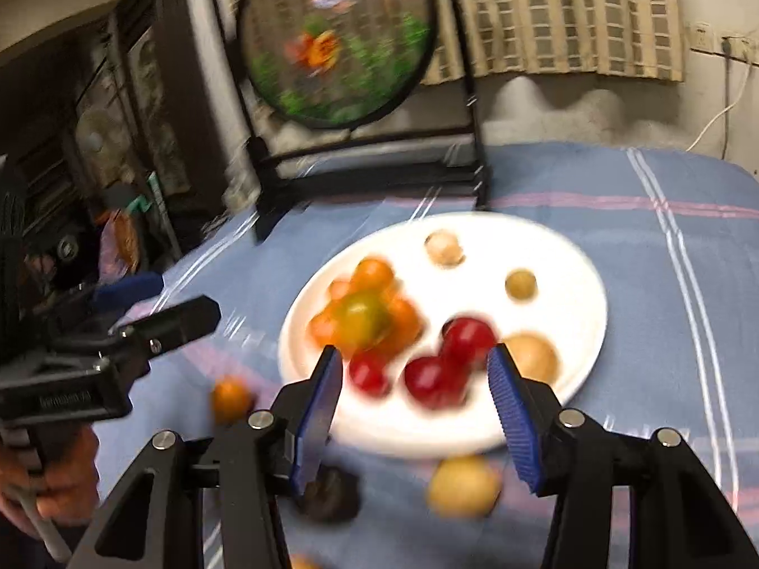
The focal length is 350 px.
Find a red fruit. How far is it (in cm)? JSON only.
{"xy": [435, 380], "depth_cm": 19.3}
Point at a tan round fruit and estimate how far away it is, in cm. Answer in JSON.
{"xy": [463, 487], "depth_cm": 14.8}
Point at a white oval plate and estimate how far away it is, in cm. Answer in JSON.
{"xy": [569, 310], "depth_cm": 24.6}
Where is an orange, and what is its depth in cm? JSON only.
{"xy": [232, 398], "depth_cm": 22.9}
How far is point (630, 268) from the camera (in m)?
0.27
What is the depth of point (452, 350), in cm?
20.9
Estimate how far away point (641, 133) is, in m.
0.81
